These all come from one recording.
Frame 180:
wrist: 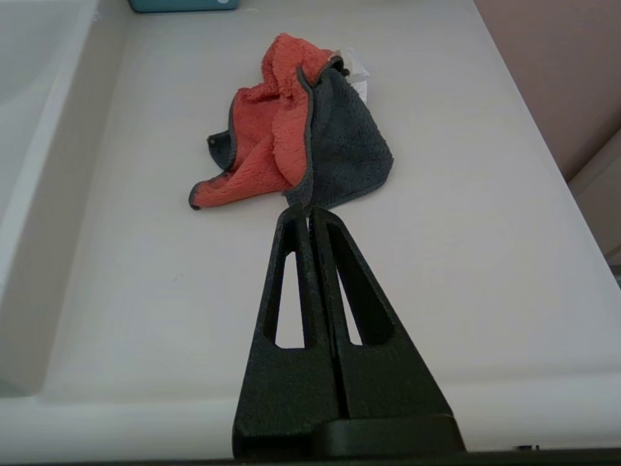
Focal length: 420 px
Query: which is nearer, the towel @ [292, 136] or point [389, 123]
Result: towel @ [292, 136]
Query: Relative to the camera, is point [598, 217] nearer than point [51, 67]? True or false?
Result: False.
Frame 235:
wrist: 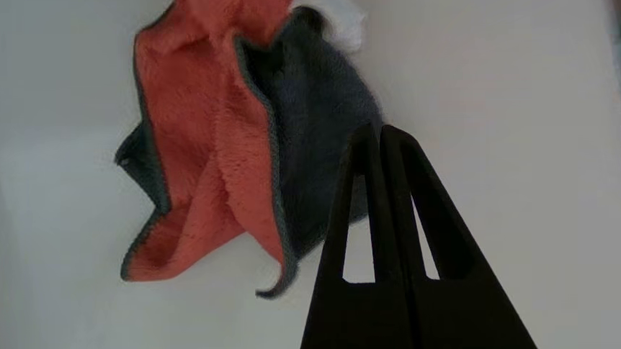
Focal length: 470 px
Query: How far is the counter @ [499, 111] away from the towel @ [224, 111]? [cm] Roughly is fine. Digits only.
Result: 15
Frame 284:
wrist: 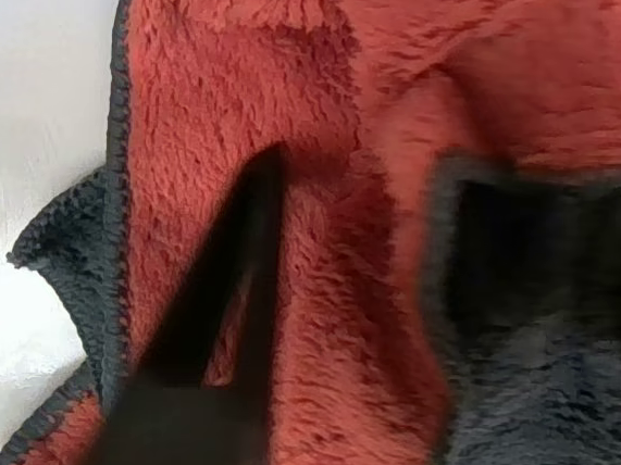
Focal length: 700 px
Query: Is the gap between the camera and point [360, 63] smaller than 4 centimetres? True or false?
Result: False.
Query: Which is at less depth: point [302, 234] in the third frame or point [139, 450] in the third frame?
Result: point [139, 450] in the third frame
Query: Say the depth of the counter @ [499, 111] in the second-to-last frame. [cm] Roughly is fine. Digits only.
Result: 25
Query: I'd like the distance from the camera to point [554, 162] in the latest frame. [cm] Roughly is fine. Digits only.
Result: 10
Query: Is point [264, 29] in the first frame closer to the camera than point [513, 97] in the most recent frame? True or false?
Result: False.
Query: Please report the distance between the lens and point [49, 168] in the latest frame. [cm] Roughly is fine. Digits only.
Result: 15
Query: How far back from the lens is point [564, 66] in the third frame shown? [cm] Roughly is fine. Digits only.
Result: 9
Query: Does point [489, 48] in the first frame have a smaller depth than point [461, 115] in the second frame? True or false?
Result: False.
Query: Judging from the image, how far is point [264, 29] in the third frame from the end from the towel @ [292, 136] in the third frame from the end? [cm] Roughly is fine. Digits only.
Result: 19
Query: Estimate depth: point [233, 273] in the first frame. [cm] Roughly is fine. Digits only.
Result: 29
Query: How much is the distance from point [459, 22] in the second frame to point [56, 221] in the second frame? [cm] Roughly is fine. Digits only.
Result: 24
